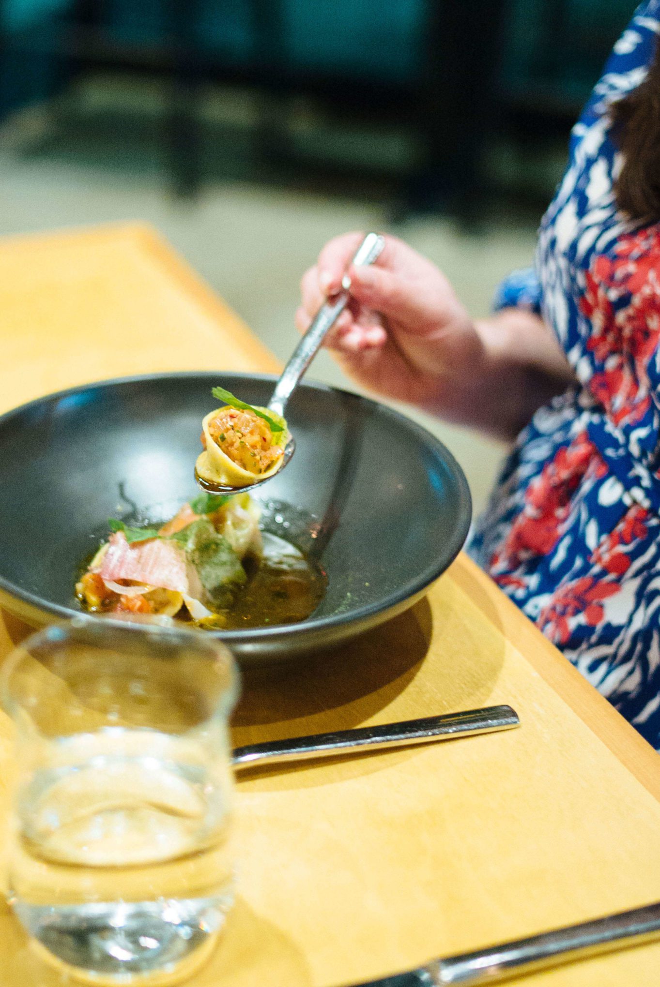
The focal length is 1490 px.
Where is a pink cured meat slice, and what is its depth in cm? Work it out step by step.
Location: (145, 562)
Opposite edges: (105, 555), (186, 572)
Size in pixels = √((186 − 105)² + (572 − 555)²) = 83 px
Real size ≈ 3.7 cm
Distance = focal length × real size ÷ size in pixels = 1490 × 3.7 ÷ 83 = 66.4 cm
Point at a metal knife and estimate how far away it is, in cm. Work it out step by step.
Location: (377, 737)
Opposite edges: (231, 759), (516, 716)
Size in pixels = √((516 − 231)² + (759 − 716)²) = 288 px
Real size ≈ 12.0 cm
Distance = focal length × real size ÷ size in pixels = 1490 × 12.0 ÷ 288 = 62.1 cm
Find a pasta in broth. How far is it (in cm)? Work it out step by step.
Location: (203, 571)
Opposite edges: (86, 566), (323, 575)
Size in pixels = √((323 − 86)² + (575 − 566)²) = 237 px
Real size ≈ 10.9 cm
Distance = focal length × real size ÷ size in pixels = 1490 × 10.9 ÷ 237 = 68.5 cm
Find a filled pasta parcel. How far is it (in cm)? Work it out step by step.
Location: (240, 442)
Opposite edges: (218, 486), (258, 407)
Size in pixels = √((258 − 218)² + (486 − 407)²) = 89 px
Real size ≈ 4.4 cm
Distance = focal length × real size ÷ size in pixels = 1490 × 4.4 ÷ 89 = 73.7 cm
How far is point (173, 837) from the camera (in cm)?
53.0
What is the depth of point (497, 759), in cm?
62.2
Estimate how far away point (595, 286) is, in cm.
81.9
